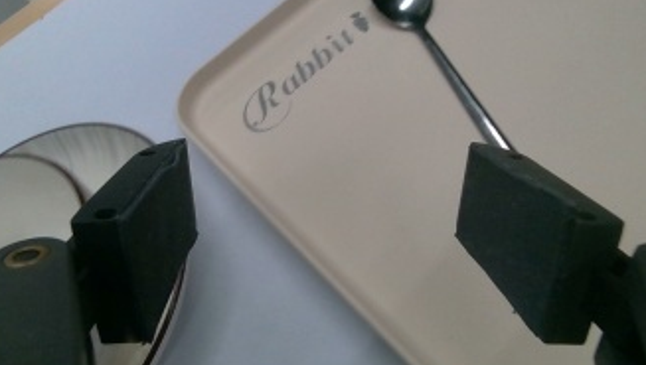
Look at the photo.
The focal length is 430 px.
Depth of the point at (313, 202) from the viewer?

0.210 m

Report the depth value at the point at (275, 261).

0.201 m

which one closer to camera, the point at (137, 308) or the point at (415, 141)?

the point at (137, 308)

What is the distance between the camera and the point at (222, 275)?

0.203 m

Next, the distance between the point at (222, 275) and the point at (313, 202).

0.056 m

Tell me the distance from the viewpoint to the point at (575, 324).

0.082 m

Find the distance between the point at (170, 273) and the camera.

0.091 m

